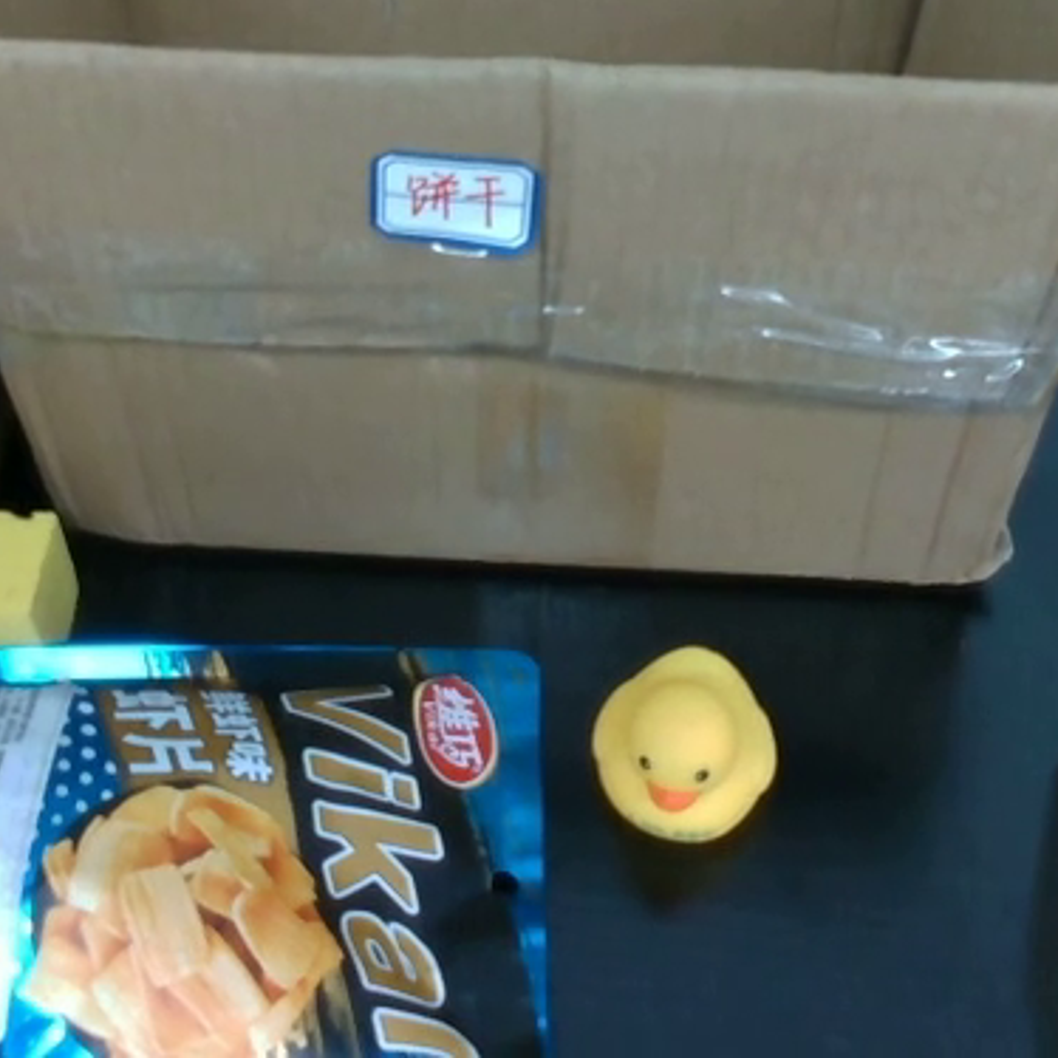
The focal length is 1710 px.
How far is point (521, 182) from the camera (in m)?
0.387
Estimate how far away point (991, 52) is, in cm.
47.8
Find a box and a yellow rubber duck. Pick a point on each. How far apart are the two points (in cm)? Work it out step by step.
Box: at (524, 131), depth: about 37.6 cm
Yellow rubber duck: at (688, 753), depth: about 42.8 cm
Difference in the image plane: about 15.3 cm
Depth difference = 42.8 - 37.6 = 5.2 cm
Straight-line distance = sqrt(difference in the image plane^2 + depth difference^2) = sqrt(15.3^2 + 5.2^2) = 16.2 cm
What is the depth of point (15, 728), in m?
0.434
